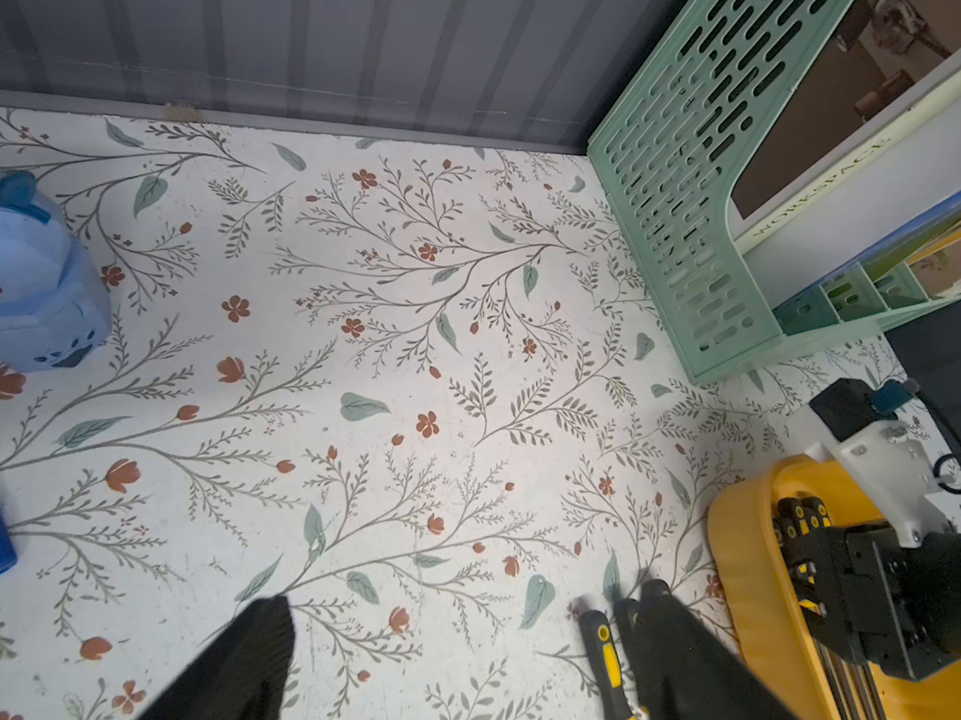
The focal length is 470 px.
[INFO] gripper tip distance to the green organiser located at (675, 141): 408 millimetres
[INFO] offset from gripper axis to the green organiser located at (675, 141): right 182 millimetres; up 58 millimetres
